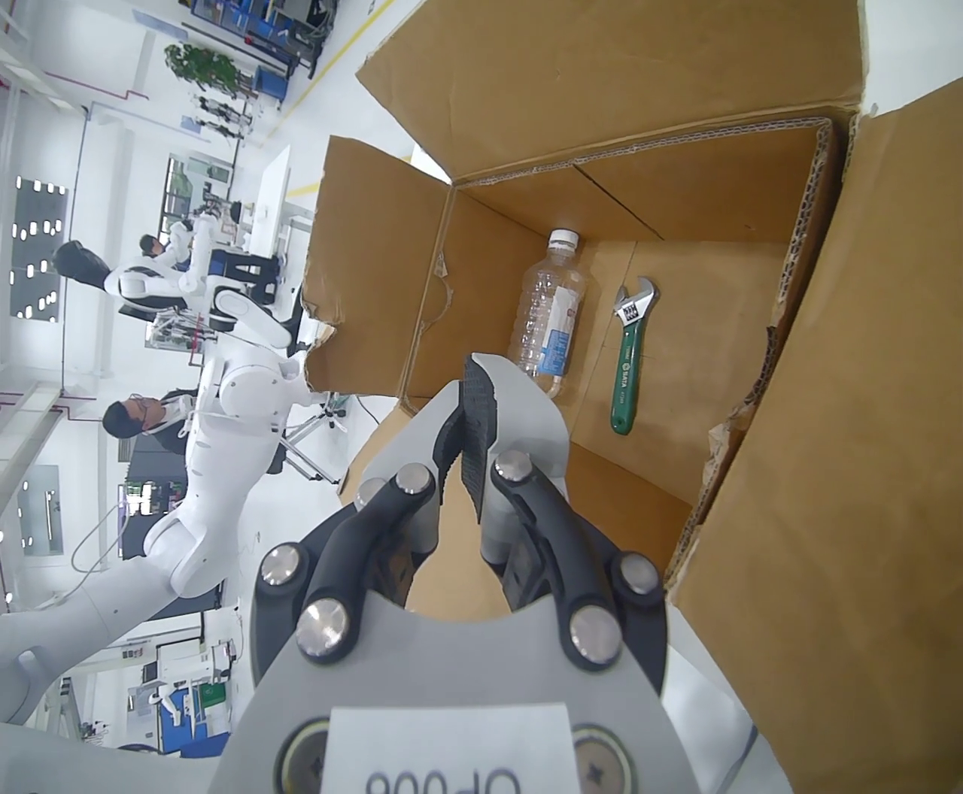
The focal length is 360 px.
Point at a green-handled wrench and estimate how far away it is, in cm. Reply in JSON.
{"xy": [630, 354], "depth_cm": 35.5}
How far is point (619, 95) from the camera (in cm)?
18.3
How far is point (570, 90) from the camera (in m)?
0.19
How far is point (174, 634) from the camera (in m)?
5.13
